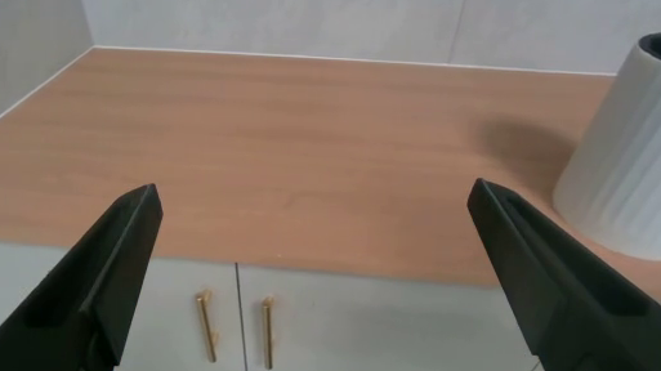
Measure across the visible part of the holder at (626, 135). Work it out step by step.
Actual size ~ 21.3 cm
Opposite edges: (626, 59), (626, 254)
Size in the image = 254 - 59 = 195 px
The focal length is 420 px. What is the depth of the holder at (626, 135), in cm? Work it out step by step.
Distance = focal length * actual size / size in the image = 420 * 21.3 / 195 = 45.9 cm
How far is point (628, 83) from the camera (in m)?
0.409
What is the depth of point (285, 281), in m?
0.491
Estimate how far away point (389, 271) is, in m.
0.447
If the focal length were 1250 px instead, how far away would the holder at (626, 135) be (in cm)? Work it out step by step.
Distance = focal length * actual size / size in the image = 1250 * 21.3 / 195 = 136.5 cm
